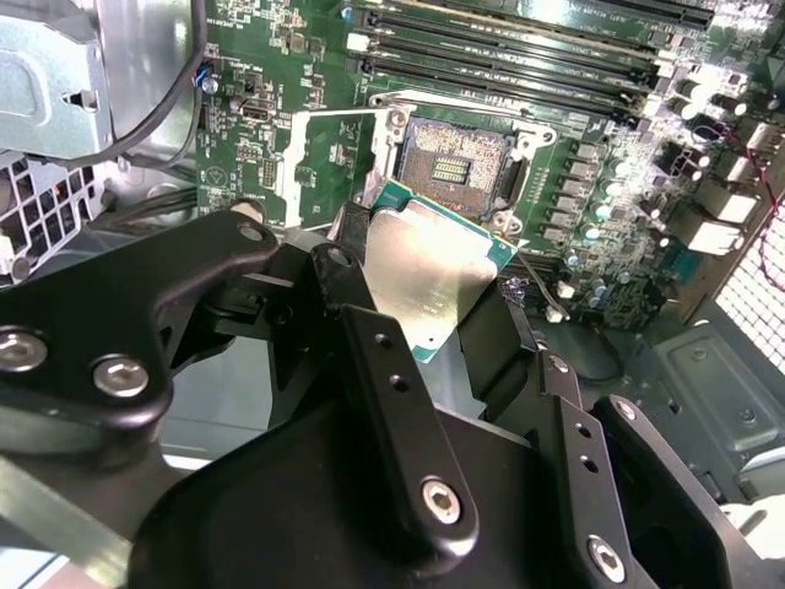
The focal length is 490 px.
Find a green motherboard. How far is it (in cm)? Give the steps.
Pixel: (566, 123)
Opposite edges: (199, 164), (751, 164)
Span in pixels = 751 - 199 = 552 px
Physical span ≈ 30.2 cm
Depth = focal length × physical span / span in pixels = 490 × 30.2 / 552 = 26.8 cm
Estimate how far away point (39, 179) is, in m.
0.238
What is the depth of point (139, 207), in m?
0.298
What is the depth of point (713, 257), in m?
0.282
